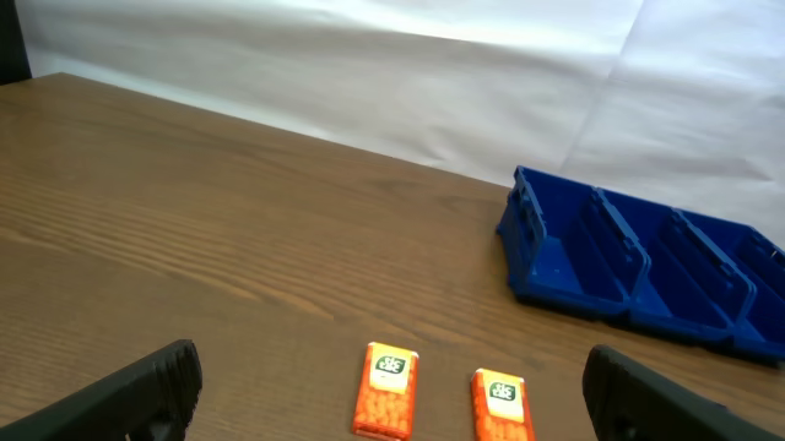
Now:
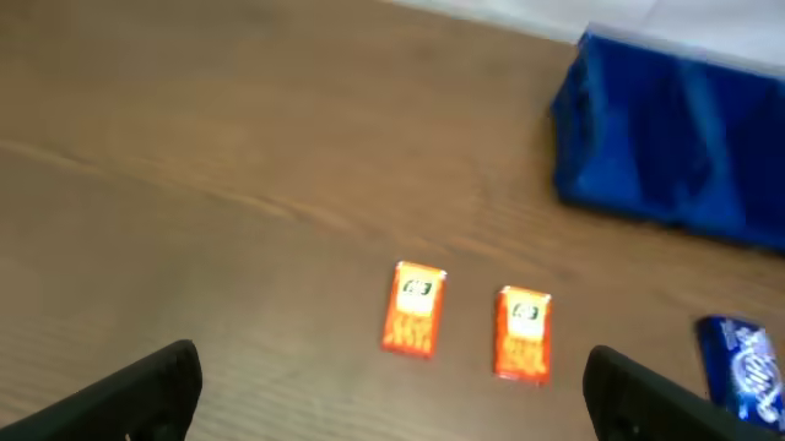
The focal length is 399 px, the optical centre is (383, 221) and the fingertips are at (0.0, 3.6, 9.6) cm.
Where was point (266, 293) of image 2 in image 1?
[229, 370]
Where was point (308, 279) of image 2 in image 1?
[274, 358]
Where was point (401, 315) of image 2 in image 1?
[374, 394]
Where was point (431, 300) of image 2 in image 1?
[405, 379]
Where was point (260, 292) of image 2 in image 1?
[222, 369]
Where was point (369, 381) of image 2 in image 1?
out of view
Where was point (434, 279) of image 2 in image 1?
[407, 357]
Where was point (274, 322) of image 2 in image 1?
[235, 401]
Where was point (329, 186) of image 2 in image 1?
[298, 276]
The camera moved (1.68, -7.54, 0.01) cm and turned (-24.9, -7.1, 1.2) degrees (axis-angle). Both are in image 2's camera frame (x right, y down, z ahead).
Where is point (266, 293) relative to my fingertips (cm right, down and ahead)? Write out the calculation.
Match in image 1: (229, 370)
Lens distortion: small
With the camera's turn undone = (229, 370) rotated by (24.9, 7.1, -1.2) degrees = (293, 190)
Parallax in y = 190 - 293 = -103 px
Pixels from centre = 190 - 221 = -31 px
Depth = (focal length · move down - pixels from centre · move ahead) / parallax = (399 · (-7.54) - (-31) · 0.01) / (-103) = (-3008.46 - (-0.31)) / (-103) = -3008.15 / (-103) = 29.2 cm
Right of the camera = (x - centre x) · depth / focal length = (266 - 383) · 29.2 / 399 = -8.6 cm
Down from the camera = (y - centre y) · depth / focal length = (293 - 221) · 29.2 / 399 = 5.3 cm
From the fingertips = (right, down, depth) - fingertips = (-8.6, 5.3, 29.2) - (0.0, 3.6, 9.6) = (-8.6, 1.7, 19.6) cm
Would the fingertips close on that exact spot? no
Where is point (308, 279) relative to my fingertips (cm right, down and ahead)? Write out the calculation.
Match in image 1: (274, 358)
Lens distortion: small
With the camera's turn undone = (274, 358) rotated by (24.9, 7.1, -1.2) degrees = (331, 180)
Parallax in y = 180 - 279 = -99 px
Pixels from centre = 180 - 221 = -41 px
Depth = (focal length · move down - pixels from centre · move ahead) / parallax = (399 · (-7.54) - (-41) · 0.01) / (-99) = (-3008.46 - (-0.41)) / (-99) = -3008.05 / (-99) = 30.4 cm
Right of the camera = (x - centre x) · depth / focal length = (308 - 383) · 30.4 / 399 = -5.7 cm
Down from the camera = (y - centre y) · depth / focal length = (279 - 221) · 30.4 / 399 = 4.4 cm
From the fingertips = (right, down, depth) - fingertips = (-5.7, 4.4, 30.4) - (0.0, 3.6, 9.6) = (-5.7, 0.8, 20.8) cm
Would the fingertips close on that exact spot? no
